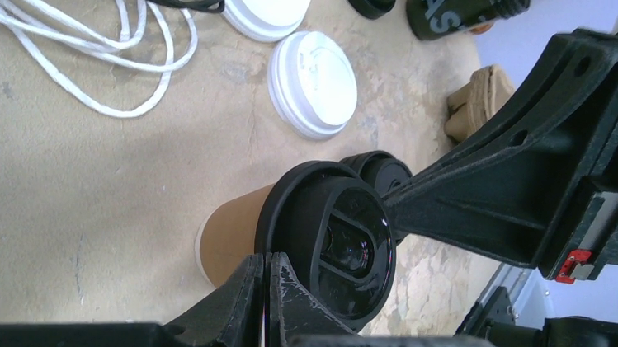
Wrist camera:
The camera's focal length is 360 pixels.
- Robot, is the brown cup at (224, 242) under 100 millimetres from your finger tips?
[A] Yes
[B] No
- A
